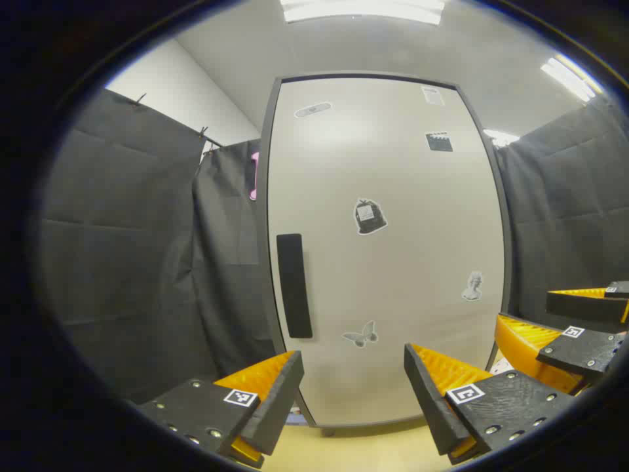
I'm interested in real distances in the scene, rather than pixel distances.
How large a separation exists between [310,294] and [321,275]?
0.033m

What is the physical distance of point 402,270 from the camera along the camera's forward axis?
0.259 meters

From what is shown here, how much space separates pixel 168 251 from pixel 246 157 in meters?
0.790

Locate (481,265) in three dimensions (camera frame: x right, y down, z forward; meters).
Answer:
(0.253, 0.052, 0.243)

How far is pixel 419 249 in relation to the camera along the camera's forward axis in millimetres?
258

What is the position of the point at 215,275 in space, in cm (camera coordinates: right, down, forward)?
(-51.9, 22.7, 99.1)

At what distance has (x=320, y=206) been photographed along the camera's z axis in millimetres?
282

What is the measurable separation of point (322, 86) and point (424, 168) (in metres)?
0.263

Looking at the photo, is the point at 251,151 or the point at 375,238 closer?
the point at 375,238

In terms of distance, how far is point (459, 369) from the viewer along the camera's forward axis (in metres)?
0.071

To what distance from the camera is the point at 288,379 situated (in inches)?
3.81

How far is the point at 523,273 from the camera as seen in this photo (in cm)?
52.1

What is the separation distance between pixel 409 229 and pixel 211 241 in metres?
1.043

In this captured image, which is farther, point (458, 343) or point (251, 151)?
point (251, 151)

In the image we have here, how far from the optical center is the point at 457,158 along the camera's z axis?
25.8 centimetres

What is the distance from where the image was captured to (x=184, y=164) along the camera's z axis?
1052 mm

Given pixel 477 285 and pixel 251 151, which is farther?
pixel 251 151

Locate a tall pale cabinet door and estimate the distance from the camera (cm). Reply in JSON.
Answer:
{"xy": [385, 249], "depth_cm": 26.4}
